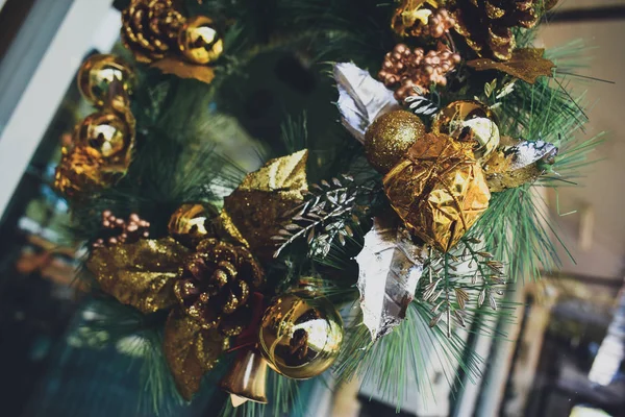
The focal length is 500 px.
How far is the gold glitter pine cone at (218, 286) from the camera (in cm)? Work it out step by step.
Edge pixels: (242, 247), (205, 328)
Real size ≈ 6.6 cm
Apparent size = √((242 - 205)² + (328 - 247)²) = 89 px
Depth = focal length × real size / apparent size = 500 × 6.6 / 89 = 37.1 cm
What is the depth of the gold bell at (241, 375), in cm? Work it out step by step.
Edge pixels: (243, 351), (243, 403)
Real size ≈ 3.9 cm
Apparent size = 403 - 351 = 52 px
Depth = focal length × real size / apparent size = 500 × 3.9 / 52 = 37.5 cm
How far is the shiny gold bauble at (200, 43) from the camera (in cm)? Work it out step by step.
Edge pixels: (201, 15), (201, 64)
Real size ≈ 4.6 cm
Apparent size = 64 - 15 = 49 px
Depth = focal length × real size / apparent size = 500 × 4.6 / 49 = 46.9 cm
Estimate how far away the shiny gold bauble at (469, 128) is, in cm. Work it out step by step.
Edge pixels: (439, 111), (498, 145)
Real size ≈ 4.5 cm
Apparent size = √((498 - 439)² + (145 - 111)²) = 68 px
Depth = focal length × real size / apparent size = 500 × 4.5 / 68 = 33.1 cm
